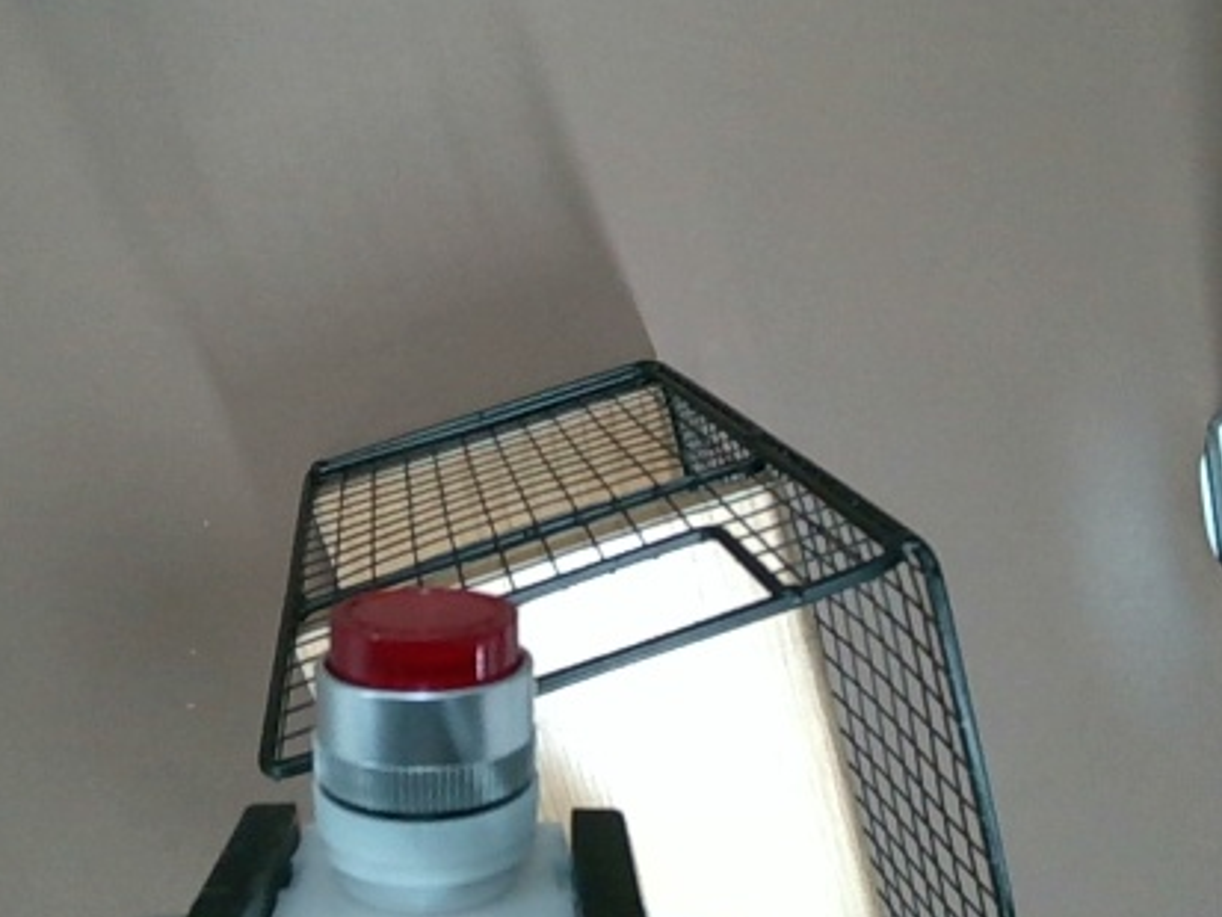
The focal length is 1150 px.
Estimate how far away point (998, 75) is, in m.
0.48
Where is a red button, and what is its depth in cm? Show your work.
Position in the image: (418, 637)
Opposite edges: (332, 640), (516, 640)
Apparent size = 516 - 332 = 184 px
True size ~ 2.2 cm
Distance from the camera = focal length * true size / apparent size = 1150 * 2.2 / 184 = 13.8 cm
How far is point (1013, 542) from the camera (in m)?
0.53
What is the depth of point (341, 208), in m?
0.46
